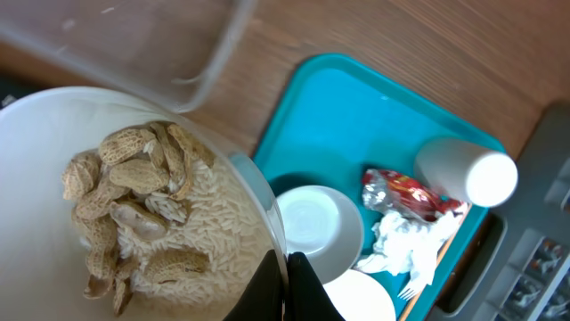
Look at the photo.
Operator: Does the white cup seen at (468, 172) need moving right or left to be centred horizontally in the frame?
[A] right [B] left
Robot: B
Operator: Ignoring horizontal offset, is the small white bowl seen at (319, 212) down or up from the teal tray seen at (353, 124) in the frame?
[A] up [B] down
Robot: B
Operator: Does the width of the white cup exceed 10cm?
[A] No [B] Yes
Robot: A
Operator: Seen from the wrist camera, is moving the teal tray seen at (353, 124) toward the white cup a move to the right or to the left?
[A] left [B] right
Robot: B
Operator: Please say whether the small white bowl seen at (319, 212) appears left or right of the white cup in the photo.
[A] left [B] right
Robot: A
